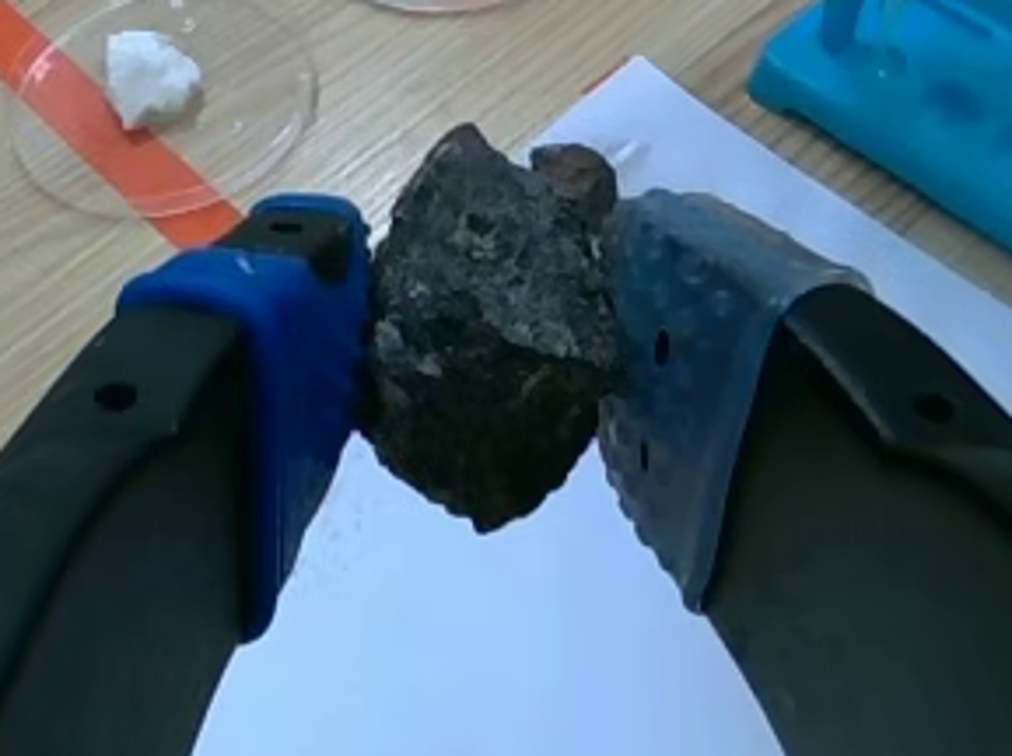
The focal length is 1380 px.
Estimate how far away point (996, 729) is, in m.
0.080
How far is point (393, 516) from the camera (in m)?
0.320
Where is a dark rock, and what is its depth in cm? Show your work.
Location: (491, 316)
Edges: (374, 319), (618, 341)
Size in the image = sqrt((618 - 374)**2 + (341 - 319)**2) = 245 px
Actual size ~ 2.1 cm
Depth = focal length * actual size / size in the image = 1380 * 2.1 / 245 = 11.8 cm
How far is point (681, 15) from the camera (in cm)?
40.7
